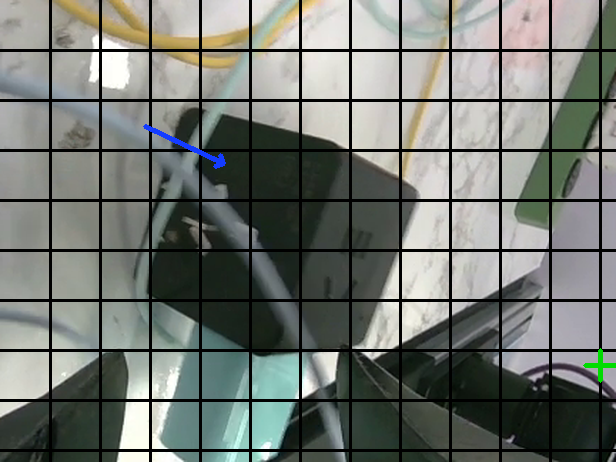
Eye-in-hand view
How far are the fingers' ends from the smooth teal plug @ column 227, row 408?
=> ~2.6 centimetres.
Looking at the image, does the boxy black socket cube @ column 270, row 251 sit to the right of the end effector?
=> Yes.
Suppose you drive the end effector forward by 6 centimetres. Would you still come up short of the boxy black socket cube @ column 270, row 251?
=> No.
